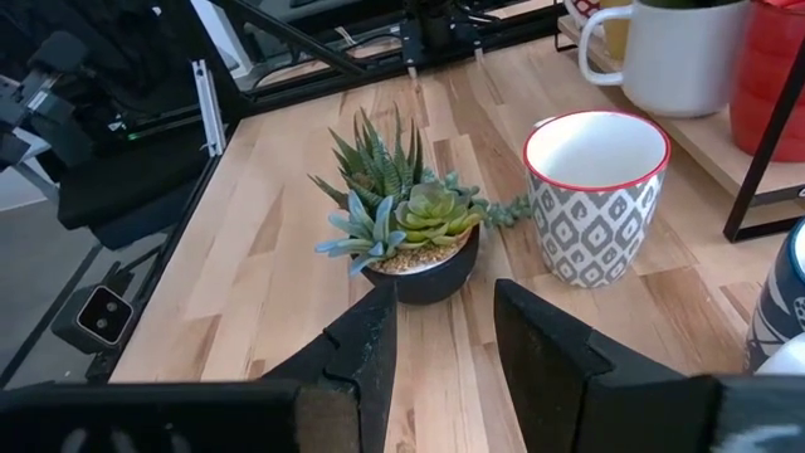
[request] Seen from the camera, does reaching the patterned mug at pixel (777, 320) from its right put the hand between the grey-patterned white mug at pixel (596, 152) and the patterned mug at pixel (777, 320)?
[reply] no
[request] Which way, right or left, should the view swing so the shot moves off the patterned mug at pixel (777, 320) and onto the grey-patterned white mug at pixel (596, 152)?
[reply] left
[request] Suppose the grey-patterned white mug at pixel (596, 152) and the patterned mug at pixel (777, 320) were shifted, keeping their distances from the camera, so it looked straight through both. Which would be in front, the grey-patterned white mug at pixel (596, 152) or the patterned mug at pixel (777, 320)?
[reply] the patterned mug
[request] If this photo were converted to a disparity image with closer points shown lighter, which would be darker, the plant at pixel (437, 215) or the patterned mug at pixel (777, 320)?
[reply] the plant
[request] Suppose the image is mirrored so that its top and bottom trade places. Is the red mug at pixel (775, 33) then on the right or left side?
[reply] right
[request] Which way would a fan aimed from the red mug at pixel (775, 33) at the plant push the air, left or right as seen by the camera?
[reply] left
